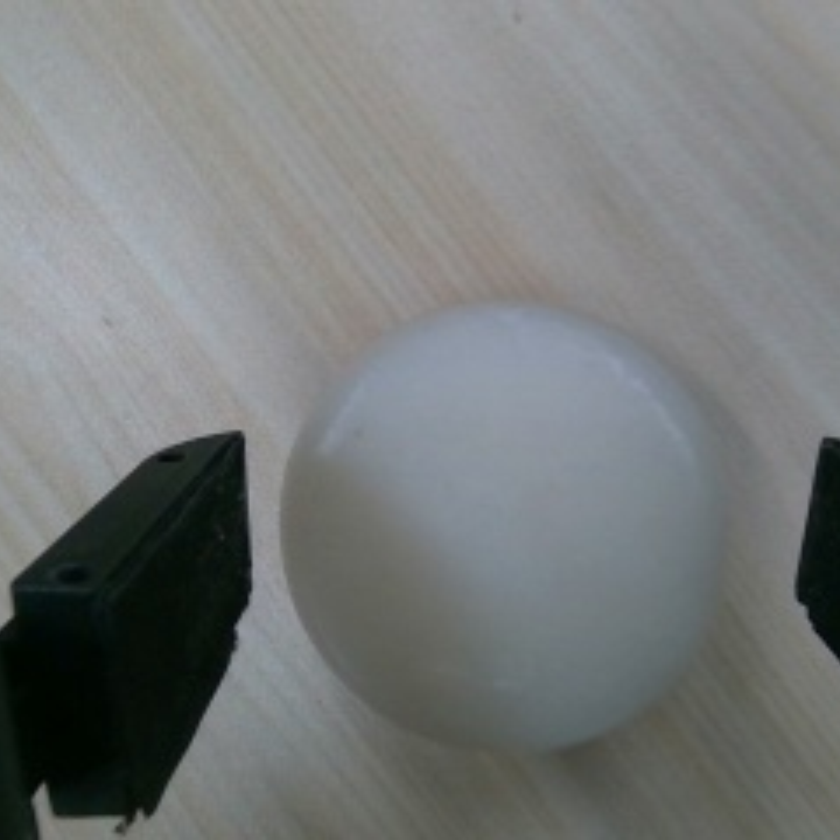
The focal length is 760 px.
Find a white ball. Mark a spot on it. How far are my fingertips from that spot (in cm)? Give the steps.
Where the fingertips would meet: at (510, 464), depth ≈ 11.2 cm
White ball: at (498, 498), depth ≈ 10.5 cm
Forward = object depth − fingertip depth = 10.5 − 11.2 = -0.7 cm
Right of the fingertips ≈ -0.2 cm
Down from the fingertips ≈ 0.4 cm
Total distance = √(forward² + right² + down²) = √((-0.7)² + (-0.2)² + 0.4²) = 0.8 cm
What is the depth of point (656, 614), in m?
0.11
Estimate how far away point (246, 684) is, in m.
0.14
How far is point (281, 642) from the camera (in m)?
0.14
